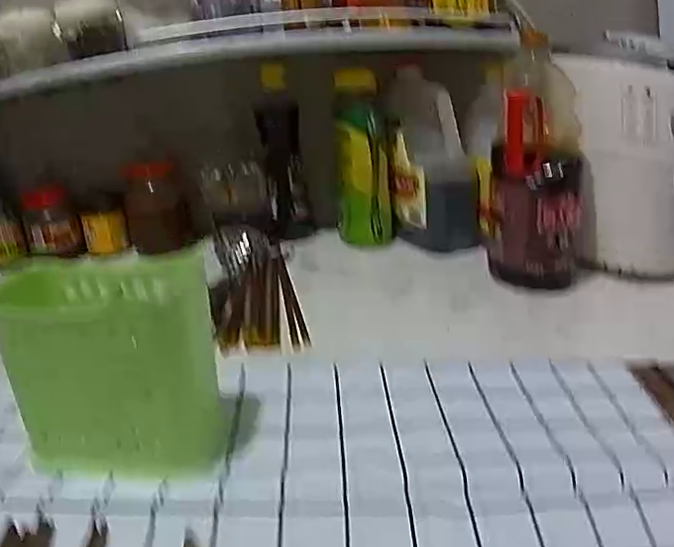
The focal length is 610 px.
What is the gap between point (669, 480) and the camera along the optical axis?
1.233 ft

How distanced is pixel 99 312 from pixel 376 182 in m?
0.534

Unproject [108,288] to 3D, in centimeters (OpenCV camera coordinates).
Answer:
(-16.3, 0.8, 41.9)

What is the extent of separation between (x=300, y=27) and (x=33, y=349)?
55.4cm

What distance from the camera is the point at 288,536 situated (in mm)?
330

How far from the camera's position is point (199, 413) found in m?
0.382

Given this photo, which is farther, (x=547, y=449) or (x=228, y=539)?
(x=547, y=449)

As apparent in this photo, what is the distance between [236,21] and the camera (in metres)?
0.715

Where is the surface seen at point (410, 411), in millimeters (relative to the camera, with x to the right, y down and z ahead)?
(58, 103, 458)

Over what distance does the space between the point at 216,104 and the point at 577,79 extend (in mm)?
487

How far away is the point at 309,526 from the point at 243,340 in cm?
26.6

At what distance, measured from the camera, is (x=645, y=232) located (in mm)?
720

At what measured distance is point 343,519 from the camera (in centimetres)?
34.5

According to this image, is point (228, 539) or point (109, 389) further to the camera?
point (109, 389)

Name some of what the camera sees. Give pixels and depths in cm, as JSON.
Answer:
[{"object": "green perforated holder", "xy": [117, 373], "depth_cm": 35.5}, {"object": "white appliance", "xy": [631, 166], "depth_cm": 69.2}]

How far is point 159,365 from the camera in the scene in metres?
0.354

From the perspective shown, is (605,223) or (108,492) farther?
(605,223)

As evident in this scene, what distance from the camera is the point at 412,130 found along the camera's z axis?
0.802 m
